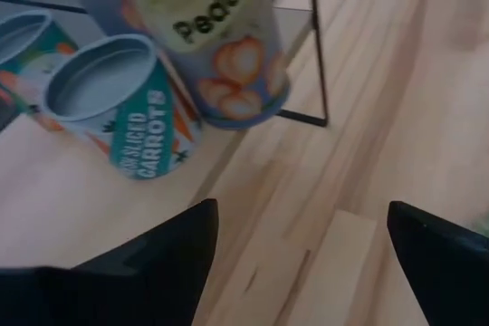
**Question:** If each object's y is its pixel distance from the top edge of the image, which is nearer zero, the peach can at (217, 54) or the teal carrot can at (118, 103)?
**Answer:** the peach can

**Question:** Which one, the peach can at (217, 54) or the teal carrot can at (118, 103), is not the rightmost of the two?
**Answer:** the teal carrot can

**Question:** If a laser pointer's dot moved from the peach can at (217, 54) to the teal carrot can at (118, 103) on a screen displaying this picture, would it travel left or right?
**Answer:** left

